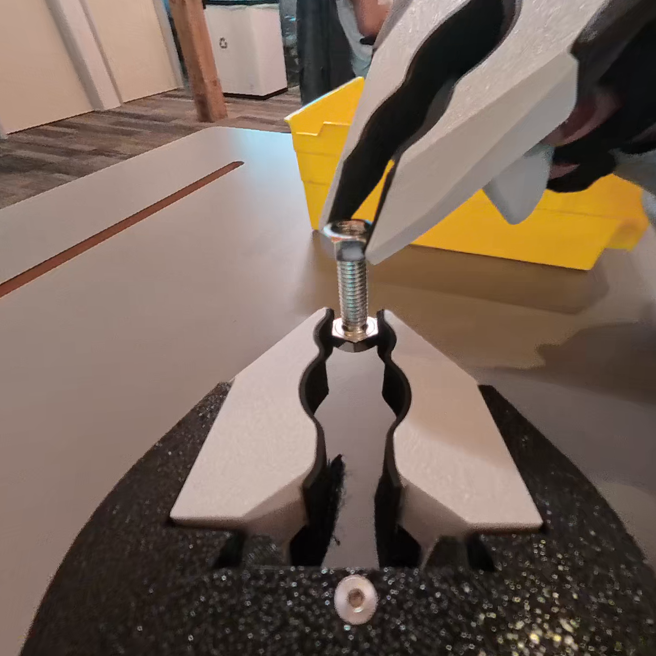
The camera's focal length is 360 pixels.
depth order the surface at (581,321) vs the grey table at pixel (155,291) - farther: The grey table at pixel (155,291).
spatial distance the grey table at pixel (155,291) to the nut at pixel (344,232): 10.0 in.
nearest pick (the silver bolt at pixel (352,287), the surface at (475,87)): The surface at (475,87).
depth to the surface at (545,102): 3.4 in.
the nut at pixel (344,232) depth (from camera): 4.4 in.
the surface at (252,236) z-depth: 15.1 in.
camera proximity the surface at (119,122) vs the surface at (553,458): The surface at (553,458).
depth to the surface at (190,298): 12.1 in.
